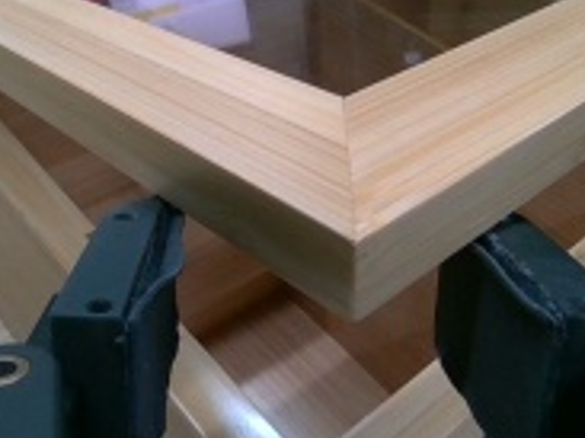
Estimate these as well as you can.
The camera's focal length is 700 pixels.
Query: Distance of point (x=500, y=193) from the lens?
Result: 87 millimetres or so.
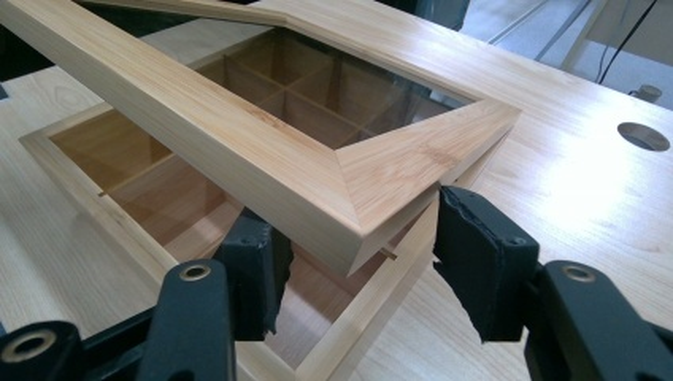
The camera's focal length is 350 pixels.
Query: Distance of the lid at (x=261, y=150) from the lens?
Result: 84 millimetres or so.
